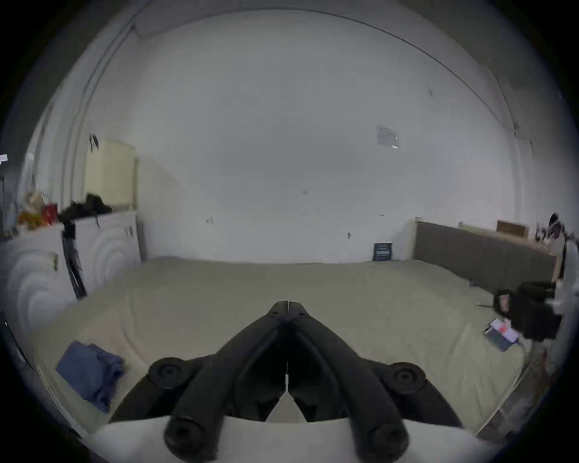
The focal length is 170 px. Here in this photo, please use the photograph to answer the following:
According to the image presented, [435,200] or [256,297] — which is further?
[435,200]

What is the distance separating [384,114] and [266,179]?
3.611ft

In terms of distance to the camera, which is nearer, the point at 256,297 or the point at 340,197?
the point at 256,297

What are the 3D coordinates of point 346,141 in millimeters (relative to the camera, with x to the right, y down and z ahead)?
(403, -641, 1061)

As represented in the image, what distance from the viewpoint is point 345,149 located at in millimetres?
1070

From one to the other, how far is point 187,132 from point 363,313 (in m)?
1.508

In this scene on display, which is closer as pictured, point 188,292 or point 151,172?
point 188,292

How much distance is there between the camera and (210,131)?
3.229ft

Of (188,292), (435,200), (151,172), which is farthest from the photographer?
(435,200)

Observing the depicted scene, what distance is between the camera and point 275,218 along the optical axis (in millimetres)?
1112

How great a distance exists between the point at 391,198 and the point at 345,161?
1.508 feet

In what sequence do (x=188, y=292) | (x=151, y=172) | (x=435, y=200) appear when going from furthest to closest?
(x=435, y=200), (x=151, y=172), (x=188, y=292)

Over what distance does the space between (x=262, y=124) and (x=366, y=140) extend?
2.497ft

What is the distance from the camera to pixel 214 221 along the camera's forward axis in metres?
1.087

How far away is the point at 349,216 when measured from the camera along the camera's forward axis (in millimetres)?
1143

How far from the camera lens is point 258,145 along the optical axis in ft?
3.381

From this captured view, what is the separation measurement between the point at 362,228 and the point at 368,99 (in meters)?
1.058

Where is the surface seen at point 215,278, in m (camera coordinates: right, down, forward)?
(-0.383, 0.237, 0.812)

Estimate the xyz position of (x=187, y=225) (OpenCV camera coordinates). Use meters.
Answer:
(-0.725, -0.052, 1.076)

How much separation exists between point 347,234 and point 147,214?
5.027 ft

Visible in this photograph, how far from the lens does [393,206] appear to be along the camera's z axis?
1153mm

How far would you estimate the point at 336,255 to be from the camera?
3.865 feet

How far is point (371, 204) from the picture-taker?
1.142 m
